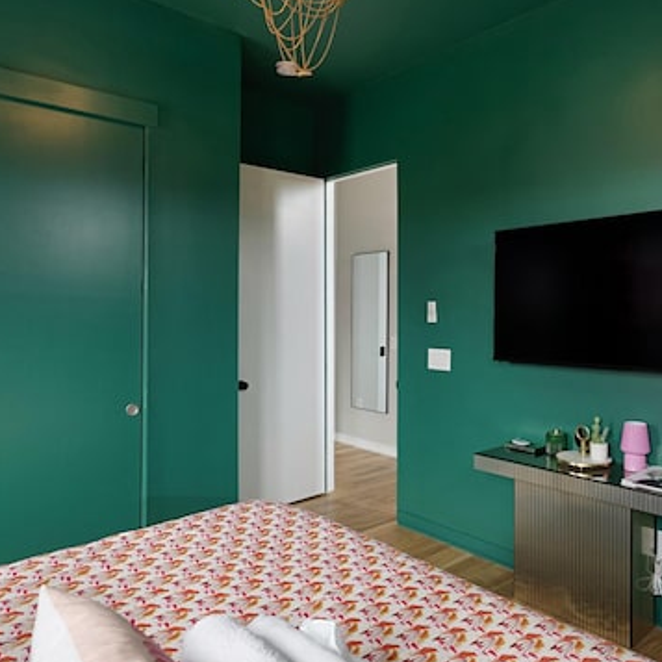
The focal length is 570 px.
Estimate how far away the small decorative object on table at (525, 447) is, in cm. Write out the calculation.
Endpoints: (505, 443), (545, 450)
Physical size: about 20.8 cm
Size in the image = sqrt((545 - 505)^2 + (450 - 443)^2) = 41 px
Depth = focal length * physical size / size in the image = 570 * 20.8 / 41 = 289.2 cm
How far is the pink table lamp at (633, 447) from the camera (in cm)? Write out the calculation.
Endpoints: (633, 420), (637, 473)
Physical size: about 22.9 cm
Size in the image = sqrt((637 - 633)^2 + (473 - 420)^2) = 53 px
Depth = focal length * physical size / size in the image = 570 * 22.9 / 53 = 246.3 cm
